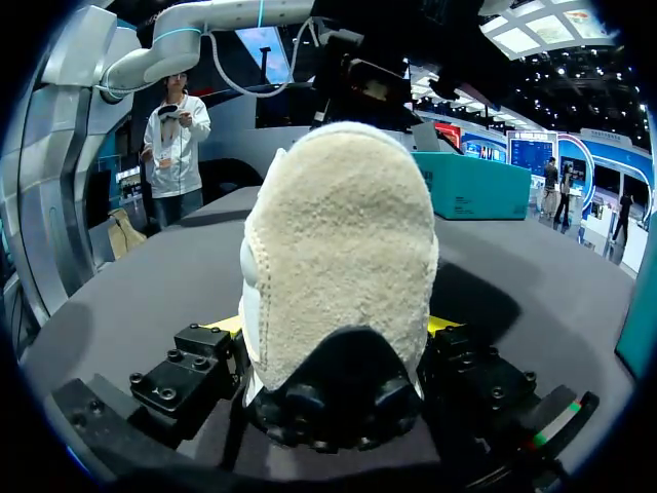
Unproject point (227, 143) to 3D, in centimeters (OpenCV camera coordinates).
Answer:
(-129.8, -114.4, 227.2)

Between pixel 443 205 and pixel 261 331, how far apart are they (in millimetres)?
454

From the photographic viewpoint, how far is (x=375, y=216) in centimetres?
5.9

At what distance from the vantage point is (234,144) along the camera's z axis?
228.4 cm

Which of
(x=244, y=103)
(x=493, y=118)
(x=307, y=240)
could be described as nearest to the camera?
(x=307, y=240)

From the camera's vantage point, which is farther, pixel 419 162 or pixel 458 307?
pixel 419 162

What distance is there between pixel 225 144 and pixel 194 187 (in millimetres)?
1360

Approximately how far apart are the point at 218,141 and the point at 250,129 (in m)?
0.45

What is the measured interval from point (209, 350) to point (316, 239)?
0.06 meters

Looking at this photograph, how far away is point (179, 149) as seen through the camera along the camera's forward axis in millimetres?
1059

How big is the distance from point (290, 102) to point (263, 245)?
2807 mm

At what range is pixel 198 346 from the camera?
0.204 ft

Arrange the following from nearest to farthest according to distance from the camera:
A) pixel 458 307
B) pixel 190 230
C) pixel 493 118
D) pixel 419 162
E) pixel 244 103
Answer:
pixel 458 307, pixel 190 230, pixel 419 162, pixel 244 103, pixel 493 118

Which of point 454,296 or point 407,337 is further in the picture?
point 454,296

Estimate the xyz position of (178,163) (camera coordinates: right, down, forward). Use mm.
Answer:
(-996, -467, 1081)

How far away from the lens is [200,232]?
34.9 centimetres

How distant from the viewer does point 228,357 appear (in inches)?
2.73

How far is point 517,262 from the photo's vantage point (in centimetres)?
22.3

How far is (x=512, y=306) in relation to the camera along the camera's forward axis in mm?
146

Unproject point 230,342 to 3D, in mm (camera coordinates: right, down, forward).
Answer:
(-42, 43, 74)

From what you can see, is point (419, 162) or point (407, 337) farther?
point (419, 162)

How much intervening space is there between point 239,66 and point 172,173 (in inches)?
108.65

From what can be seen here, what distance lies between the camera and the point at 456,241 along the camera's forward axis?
0.30 metres
